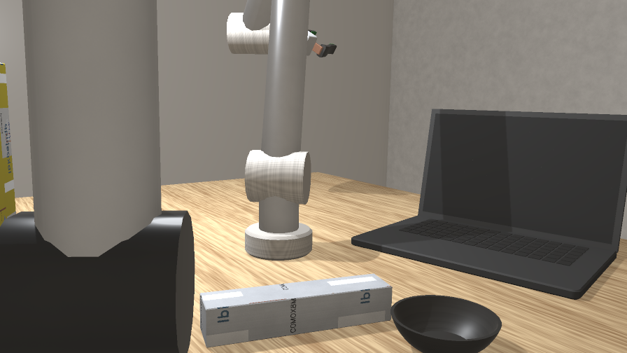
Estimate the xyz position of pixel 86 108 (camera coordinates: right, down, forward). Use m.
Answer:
(-0.118, -0.036, 0.265)

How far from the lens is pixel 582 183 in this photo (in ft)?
2.587

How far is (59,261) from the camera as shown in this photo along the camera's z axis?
0.272 meters

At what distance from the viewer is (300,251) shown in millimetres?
725

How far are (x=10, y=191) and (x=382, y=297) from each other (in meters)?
0.440

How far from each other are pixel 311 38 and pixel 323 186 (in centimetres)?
40.1

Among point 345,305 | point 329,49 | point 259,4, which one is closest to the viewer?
point 345,305

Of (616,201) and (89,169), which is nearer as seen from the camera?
(89,169)

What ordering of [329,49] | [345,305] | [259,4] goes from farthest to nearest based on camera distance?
[329,49]
[259,4]
[345,305]

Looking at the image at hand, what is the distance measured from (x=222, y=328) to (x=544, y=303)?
367 millimetres

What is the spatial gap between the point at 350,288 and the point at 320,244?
0.942 feet

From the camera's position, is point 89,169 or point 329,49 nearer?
point 89,169

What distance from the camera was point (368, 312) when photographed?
519 millimetres

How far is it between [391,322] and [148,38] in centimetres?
37.4

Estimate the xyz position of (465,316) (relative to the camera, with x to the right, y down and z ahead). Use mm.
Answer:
(149, 138, 501)

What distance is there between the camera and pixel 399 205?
1.105 m

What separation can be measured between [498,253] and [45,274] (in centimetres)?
62.1

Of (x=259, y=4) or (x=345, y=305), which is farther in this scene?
(x=259, y=4)

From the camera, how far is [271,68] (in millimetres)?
745

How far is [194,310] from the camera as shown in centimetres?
54.6

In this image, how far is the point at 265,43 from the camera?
0.951 metres

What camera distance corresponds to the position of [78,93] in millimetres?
264

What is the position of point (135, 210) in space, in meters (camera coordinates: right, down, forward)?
(-0.100, 0.019, 0.285)
